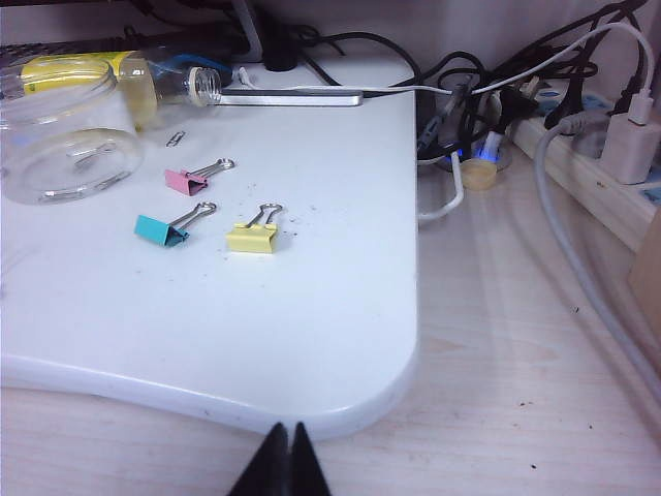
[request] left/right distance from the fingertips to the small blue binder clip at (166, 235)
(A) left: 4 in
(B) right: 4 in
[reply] A
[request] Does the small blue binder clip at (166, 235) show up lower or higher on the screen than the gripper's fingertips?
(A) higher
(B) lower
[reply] A
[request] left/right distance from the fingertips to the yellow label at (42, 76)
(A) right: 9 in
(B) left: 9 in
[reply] B
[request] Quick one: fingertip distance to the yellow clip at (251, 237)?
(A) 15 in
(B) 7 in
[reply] B
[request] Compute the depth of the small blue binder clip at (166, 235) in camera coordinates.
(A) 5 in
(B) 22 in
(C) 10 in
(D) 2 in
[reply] C
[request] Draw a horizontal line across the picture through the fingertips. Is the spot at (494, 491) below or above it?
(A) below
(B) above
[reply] A
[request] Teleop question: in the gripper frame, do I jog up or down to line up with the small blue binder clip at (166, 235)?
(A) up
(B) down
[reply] B
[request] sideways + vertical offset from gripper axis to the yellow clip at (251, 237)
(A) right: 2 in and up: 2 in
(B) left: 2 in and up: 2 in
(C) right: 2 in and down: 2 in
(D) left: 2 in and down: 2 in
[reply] D
